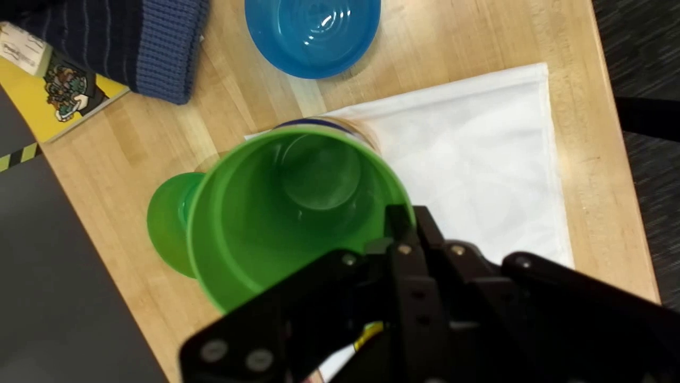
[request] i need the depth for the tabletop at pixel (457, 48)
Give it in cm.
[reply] Approximately 37.5 cm
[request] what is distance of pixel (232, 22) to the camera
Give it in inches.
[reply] Approximately 15.9 in
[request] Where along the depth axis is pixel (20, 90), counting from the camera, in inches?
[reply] Approximately 17.4 in
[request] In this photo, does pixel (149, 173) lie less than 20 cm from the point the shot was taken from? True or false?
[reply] False
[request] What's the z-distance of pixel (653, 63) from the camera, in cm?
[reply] Approximately 122.8 cm
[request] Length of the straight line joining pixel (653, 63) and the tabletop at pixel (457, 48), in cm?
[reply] Approximately 125.0 cm
